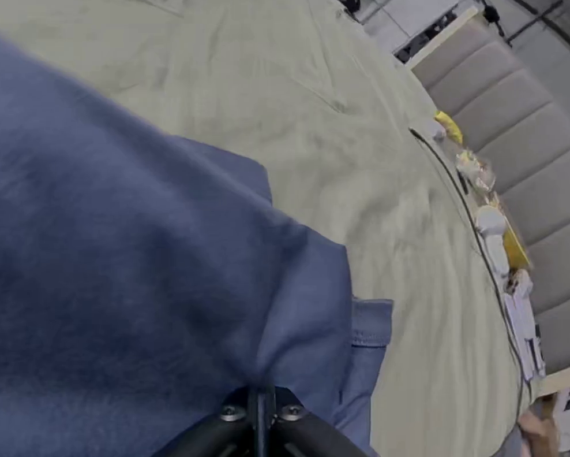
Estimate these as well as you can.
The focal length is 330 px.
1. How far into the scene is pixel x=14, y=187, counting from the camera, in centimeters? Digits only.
7.9
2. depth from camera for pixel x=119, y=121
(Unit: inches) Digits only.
4.6
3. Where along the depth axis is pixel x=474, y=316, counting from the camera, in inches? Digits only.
12.8
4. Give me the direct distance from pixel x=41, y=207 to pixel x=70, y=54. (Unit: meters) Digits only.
0.104
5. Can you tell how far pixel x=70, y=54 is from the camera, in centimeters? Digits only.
13.2
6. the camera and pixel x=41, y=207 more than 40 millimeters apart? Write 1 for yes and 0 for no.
1
